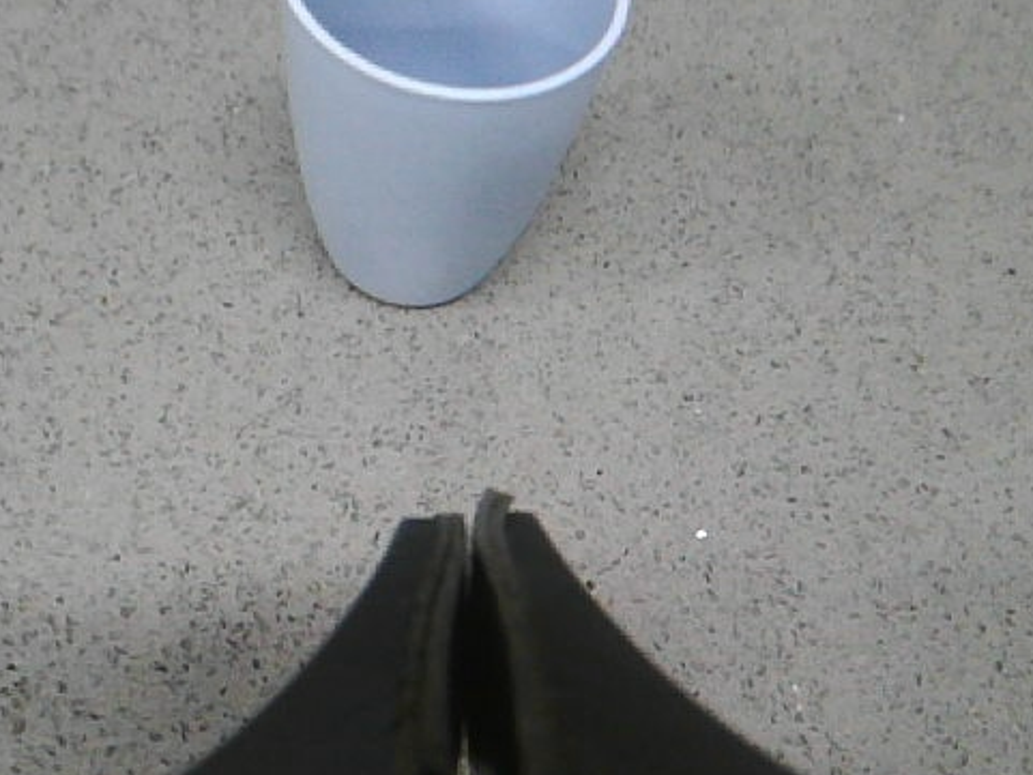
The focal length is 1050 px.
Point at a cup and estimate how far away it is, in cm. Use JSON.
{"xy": [456, 3], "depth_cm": 28.5}
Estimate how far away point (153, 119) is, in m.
0.332
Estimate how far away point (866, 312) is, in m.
0.334
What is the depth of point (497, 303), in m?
0.316
